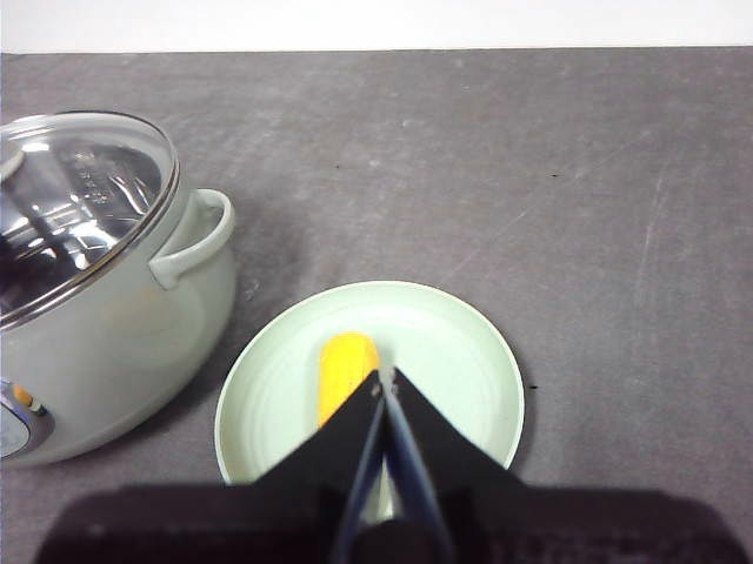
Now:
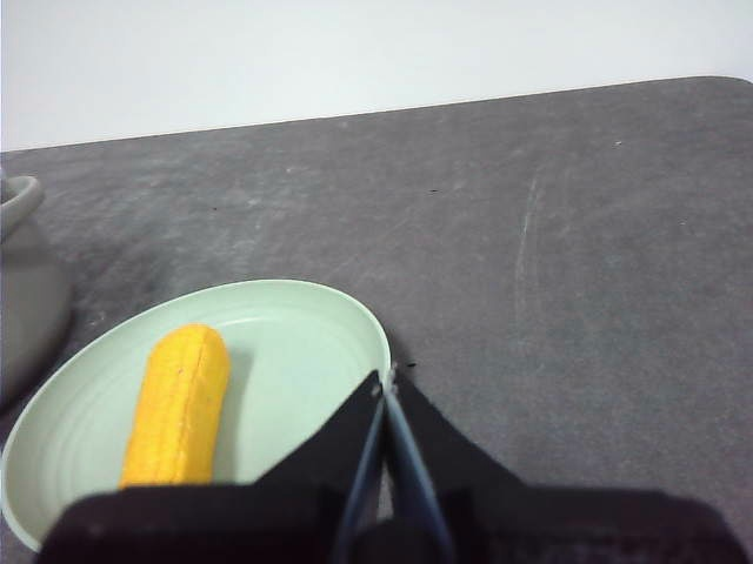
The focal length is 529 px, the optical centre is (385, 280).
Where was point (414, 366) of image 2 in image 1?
[536, 388]
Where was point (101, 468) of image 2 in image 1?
[284, 444]
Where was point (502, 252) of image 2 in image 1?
[623, 269]
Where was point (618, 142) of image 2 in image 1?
[751, 138]
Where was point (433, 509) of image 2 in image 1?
on the gripper
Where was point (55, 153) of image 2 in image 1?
[169, 63]
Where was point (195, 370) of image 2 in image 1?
hidden
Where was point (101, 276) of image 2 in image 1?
[246, 237]
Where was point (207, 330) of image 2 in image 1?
[365, 340]
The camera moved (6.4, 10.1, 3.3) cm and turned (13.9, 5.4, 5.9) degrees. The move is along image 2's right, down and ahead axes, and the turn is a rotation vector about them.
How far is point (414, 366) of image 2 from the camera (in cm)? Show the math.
Match in image 1: (536, 388)
Lens distortion: small
Without the rotation = (536, 388) rotated by (-13.9, -5.4, -5.9) degrees = (511, 512)
Parallax in y = 512 - 366 = 146 px
Pixels from centre = 512 - 280 = 232 px
Depth = (focal length × move down - pixels from centre × move ahead) / parallax = (529 × 10.1 - 232 × 3.3) / 146 = (5342.9 - 765.6) / 146 = 4577.3 / 146 = 31.4 cm
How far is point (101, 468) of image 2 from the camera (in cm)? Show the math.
Match in image 1: (284, 444)
Lens distortion: small
Without the rotation = (284, 444) rotated by (-13.9, -5.4, -5.9) degrees = (243, 620)
Parallax in y = 620 - 468 = 152 px
Pixels from centre = 620 - 280 = 340 px
Depth = (focal length × move down - pixels from centre × move ahead) / parallax = (529 × 10.1 - 340 × 3.3) / 152 = (5342.9 - 1122) / 152 = 4220.9 / 152 = 27.8 cm
